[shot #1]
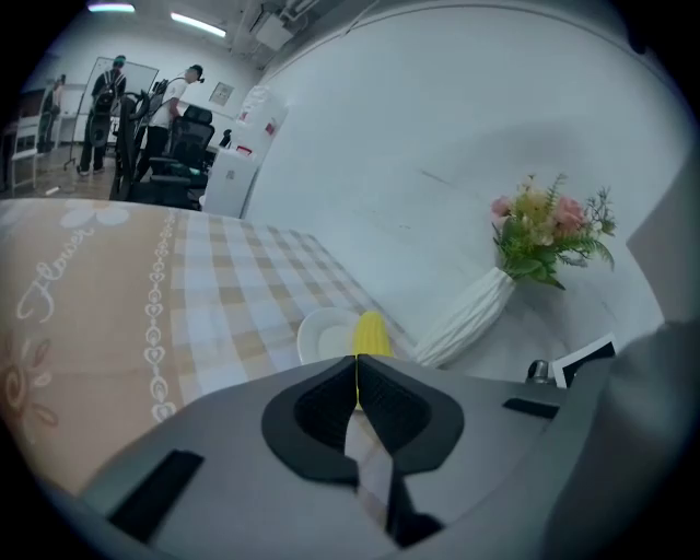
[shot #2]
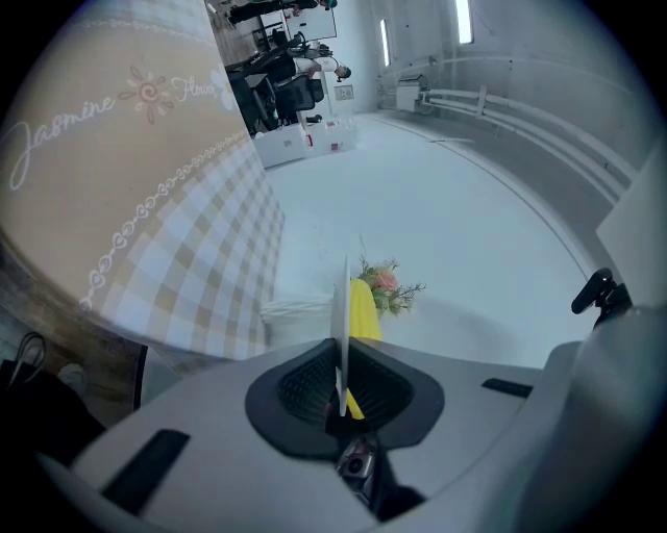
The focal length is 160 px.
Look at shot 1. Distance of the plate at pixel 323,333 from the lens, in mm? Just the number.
220
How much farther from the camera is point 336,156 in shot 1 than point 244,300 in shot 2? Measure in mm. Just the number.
194
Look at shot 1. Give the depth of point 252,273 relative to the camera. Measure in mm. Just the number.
237
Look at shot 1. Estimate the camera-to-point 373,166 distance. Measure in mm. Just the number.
420
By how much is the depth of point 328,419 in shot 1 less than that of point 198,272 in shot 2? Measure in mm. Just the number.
143
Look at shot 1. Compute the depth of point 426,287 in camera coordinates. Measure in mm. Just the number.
330
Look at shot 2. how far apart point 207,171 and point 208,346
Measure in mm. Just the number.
336
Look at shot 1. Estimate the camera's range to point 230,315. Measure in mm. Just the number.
162
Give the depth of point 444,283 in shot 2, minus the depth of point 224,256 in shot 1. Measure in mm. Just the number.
184
